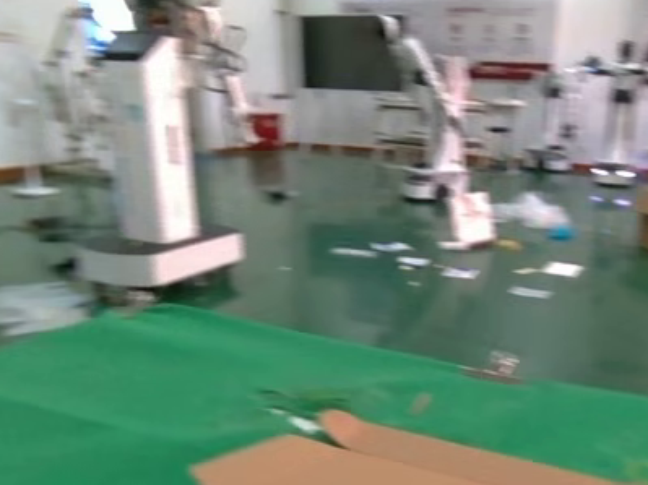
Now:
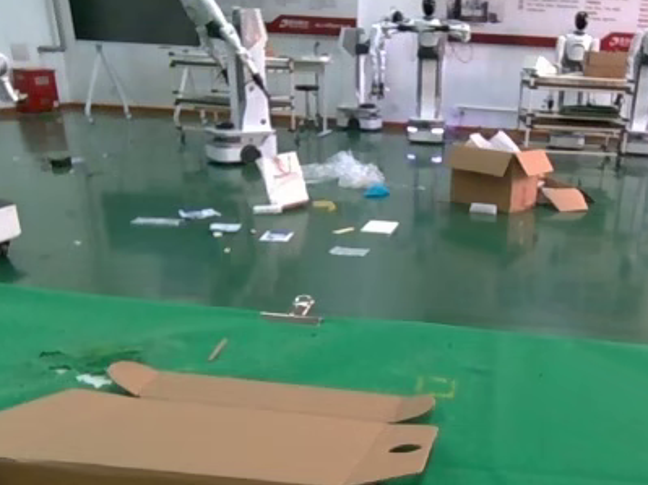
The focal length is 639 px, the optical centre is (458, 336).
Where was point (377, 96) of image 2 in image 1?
[566, 138]
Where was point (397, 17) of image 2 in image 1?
[593, 61]
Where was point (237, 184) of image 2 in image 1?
[427, 220]
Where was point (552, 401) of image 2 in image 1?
out of view
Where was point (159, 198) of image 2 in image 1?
[356, 230]
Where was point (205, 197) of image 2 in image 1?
[396, 230]
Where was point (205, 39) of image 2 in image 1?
[411, 86]
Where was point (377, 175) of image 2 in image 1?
[562, 217]
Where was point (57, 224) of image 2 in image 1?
[270, 251]
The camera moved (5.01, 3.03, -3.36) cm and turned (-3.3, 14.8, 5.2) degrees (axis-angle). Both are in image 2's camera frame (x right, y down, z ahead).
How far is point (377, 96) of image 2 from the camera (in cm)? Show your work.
Match in image 1: (566, 138)
Lens distortion: small
Corrected for the turn = (566, 138) rotated by (3.3, -14.8, -5.2) degrees = (380, 97)
Shift in x = 380 - 377 = 3 px, too small to triangulate
Depth: about 580.0 cm
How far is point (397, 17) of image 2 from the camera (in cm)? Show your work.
Match in image 1: (593, 61)
Lens distortion: small
Corrected for the turn = (593, 61) rotated by (3.3, -14.8, -5.2) degrees = (400, 17)
Shift in x = 400 - 397 = 3 px, too small to triangulate
Depth: about 547.6 cm
